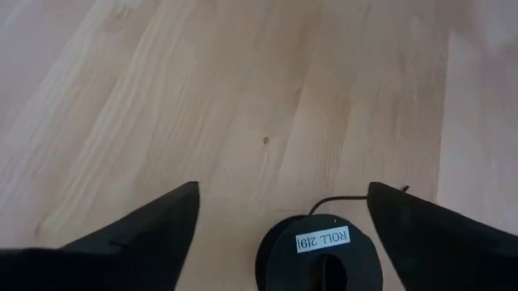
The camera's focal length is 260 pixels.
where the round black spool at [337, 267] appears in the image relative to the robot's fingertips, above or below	Below.
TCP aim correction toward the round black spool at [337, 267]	Right 0.033 meters, then down 0.060 meters.
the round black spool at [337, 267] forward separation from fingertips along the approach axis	0.020 meters.
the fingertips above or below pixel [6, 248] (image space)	Above.
